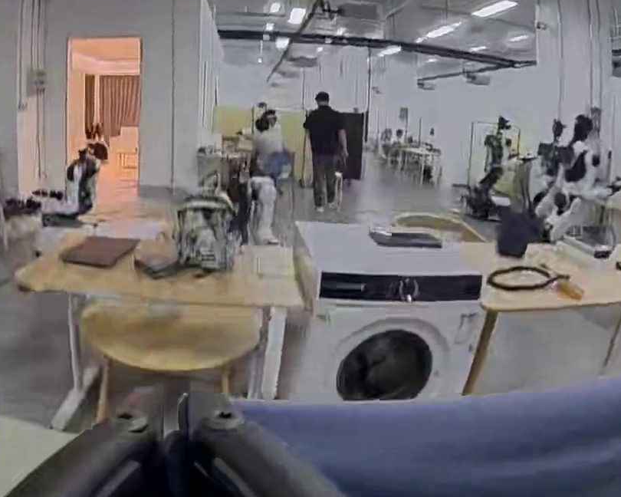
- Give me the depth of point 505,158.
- 255.4 inches
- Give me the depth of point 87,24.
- 199.8 inches
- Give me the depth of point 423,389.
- 62.0 inches
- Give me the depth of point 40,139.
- 207.4 inches
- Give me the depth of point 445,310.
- 57.5 inches
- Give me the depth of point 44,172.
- 217.1 inches
